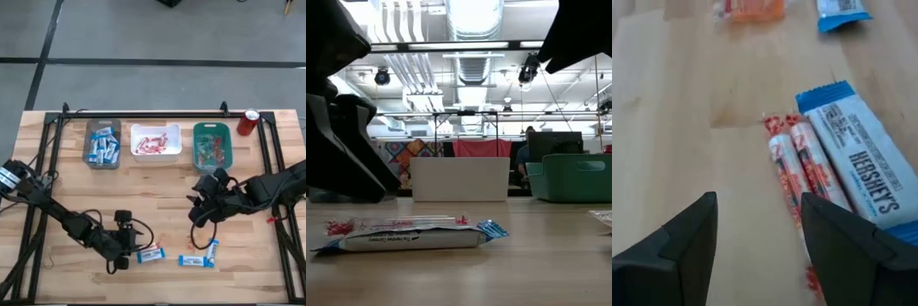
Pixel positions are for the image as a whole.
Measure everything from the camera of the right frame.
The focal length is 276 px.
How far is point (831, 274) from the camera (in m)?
0.080
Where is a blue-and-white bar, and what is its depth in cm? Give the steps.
Location: (875, 173)
Edge pixels: (845, 188), (901, 154)
Span in the image = √((901 - 845)² + (188 - 154)²) = 66 px
Physical span ≈ 3.1 cm
Depth = focal length × physical span / span in the image = 276 × 3.1 / 66 = 13.0 cm
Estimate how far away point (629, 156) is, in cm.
16.7
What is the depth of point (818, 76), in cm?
17.2
